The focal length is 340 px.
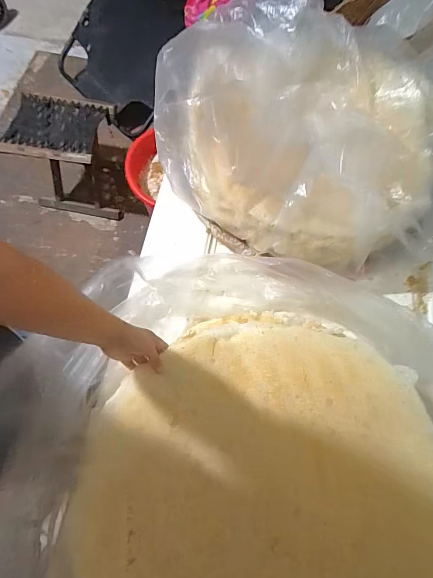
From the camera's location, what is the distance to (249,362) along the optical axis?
1.821 ft

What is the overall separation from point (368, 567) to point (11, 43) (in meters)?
2.17

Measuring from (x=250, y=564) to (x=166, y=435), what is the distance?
20.8 centimetres

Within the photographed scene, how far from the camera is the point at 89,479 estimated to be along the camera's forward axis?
506 mm

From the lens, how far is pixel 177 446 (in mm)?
524

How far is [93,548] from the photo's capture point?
0.49m

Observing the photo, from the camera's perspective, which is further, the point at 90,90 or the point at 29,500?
the point at 90,90

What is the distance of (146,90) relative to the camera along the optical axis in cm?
130.6

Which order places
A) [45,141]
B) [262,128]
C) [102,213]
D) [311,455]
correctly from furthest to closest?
[102,213], [45,141], [262,128], [311,455]

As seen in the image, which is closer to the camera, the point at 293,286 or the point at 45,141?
the point at 293,286

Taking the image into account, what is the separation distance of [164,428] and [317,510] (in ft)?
0.82

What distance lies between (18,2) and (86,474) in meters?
1.98

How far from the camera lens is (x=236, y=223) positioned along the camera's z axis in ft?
2.19

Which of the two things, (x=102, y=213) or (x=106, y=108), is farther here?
(x=102, y=213)

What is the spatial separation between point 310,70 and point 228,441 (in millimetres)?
787

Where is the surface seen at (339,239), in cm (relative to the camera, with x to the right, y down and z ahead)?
(24.1, -9.6, 63.8)

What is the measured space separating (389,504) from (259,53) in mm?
898

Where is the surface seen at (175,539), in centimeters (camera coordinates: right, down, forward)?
(-5.7, 35.6, 49.1)

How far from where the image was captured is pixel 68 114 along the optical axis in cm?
106.5

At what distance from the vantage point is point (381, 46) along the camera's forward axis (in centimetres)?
73.3

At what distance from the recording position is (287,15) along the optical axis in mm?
687

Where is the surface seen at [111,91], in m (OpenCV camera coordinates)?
(-0.422, -0.797, 1.361)

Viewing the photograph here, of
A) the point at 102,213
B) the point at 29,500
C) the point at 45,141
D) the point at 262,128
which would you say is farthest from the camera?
the point at 102,213
